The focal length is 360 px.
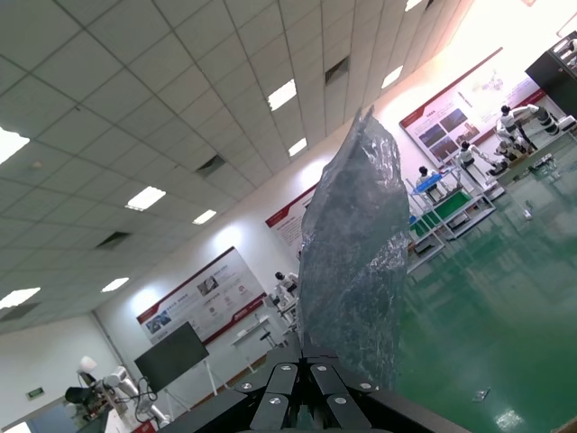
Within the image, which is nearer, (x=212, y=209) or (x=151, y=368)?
(x=151, y=368)

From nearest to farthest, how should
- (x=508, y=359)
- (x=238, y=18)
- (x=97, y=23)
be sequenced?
(x=508, y=359) → (x=97, y=23) → (x=238, y=18)

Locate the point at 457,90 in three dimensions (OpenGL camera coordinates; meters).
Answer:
(3.753, 2.723, -7.692)

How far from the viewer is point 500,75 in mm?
7449

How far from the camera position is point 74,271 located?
6.520 metres

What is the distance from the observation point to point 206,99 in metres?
4.601

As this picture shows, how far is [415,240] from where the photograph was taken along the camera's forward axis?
247.88 inches

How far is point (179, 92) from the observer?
419.4 centimetres

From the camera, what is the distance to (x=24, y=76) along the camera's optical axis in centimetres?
292.6

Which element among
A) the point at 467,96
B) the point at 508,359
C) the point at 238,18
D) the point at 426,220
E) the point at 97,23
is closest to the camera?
the point at 508,359

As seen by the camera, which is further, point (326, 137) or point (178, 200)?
point (326, 137)

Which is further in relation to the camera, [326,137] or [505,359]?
[326,137]

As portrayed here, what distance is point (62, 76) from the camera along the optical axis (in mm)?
3122

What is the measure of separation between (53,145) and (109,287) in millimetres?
5416

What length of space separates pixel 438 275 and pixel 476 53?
18.183 feet

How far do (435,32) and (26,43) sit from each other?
696.6 centimetres

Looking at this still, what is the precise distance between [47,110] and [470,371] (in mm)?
4220

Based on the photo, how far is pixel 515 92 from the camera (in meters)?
7.291

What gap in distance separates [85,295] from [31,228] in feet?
12.083

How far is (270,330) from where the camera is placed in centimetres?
742.7

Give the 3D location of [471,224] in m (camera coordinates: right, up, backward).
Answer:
(3.166, -0.156, -6.028)

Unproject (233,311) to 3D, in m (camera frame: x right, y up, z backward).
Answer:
(-1.165, -2.155, -7.897)

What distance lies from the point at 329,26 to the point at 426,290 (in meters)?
3.816
